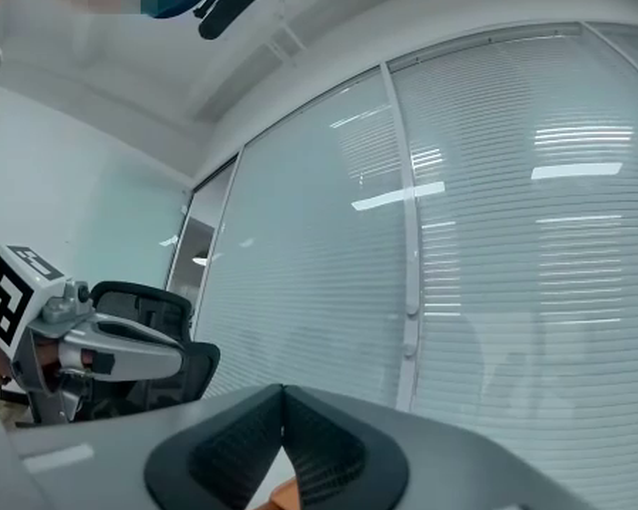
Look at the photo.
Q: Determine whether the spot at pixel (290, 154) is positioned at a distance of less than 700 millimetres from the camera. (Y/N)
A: N.
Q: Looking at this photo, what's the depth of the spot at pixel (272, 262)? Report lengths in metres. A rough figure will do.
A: Roughly 0.90 metres.
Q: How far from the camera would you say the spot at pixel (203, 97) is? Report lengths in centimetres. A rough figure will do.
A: Roughly 192 centimetres.
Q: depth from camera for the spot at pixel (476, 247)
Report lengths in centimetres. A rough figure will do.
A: Roughly 50 centimetres.
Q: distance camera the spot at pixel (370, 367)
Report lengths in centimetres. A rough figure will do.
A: Roughly 53 centimetres.
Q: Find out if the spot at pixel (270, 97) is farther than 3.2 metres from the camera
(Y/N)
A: N.
